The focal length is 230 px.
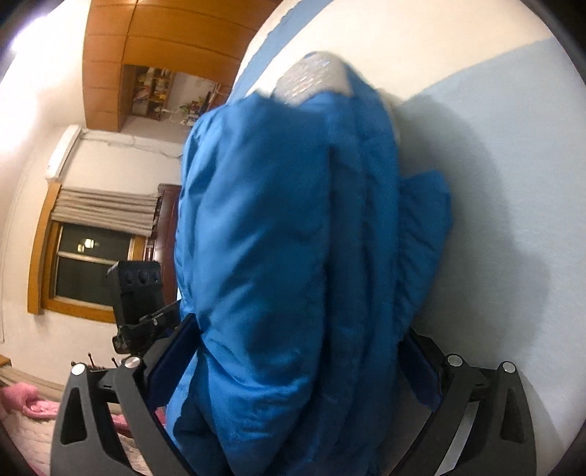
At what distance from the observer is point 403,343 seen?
83 millimetres

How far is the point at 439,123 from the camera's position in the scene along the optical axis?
8.1cm

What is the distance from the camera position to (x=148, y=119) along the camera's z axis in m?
2.318

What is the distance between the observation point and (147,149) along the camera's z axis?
2.297m

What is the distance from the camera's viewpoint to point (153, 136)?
234.8 cm

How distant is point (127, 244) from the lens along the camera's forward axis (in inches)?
82.52

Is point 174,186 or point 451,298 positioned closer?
point 451,298

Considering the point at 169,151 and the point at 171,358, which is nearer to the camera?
the point at 171,358

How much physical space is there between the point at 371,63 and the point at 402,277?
0.528 feet

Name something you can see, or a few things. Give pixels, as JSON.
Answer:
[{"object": "sheet", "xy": [494, 183]}, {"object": "window", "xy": [92, 264]}, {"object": "pink blanket", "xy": [26, 403]}, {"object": "air conditioner", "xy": [62, 154]}, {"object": "wooden cabinet", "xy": [165, 55]}]

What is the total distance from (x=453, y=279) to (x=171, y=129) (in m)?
3.426

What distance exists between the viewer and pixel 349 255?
0.238 feet

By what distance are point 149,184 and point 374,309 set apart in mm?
2918

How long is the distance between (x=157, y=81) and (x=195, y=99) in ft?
2.193

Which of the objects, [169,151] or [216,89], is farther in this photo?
[169,151]

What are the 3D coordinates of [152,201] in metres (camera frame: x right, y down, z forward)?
(-1.595, -0.536, 2.180)

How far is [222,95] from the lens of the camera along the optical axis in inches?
76.78

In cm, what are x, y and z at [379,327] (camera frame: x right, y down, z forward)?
(3.4, 3.0, 7.7)
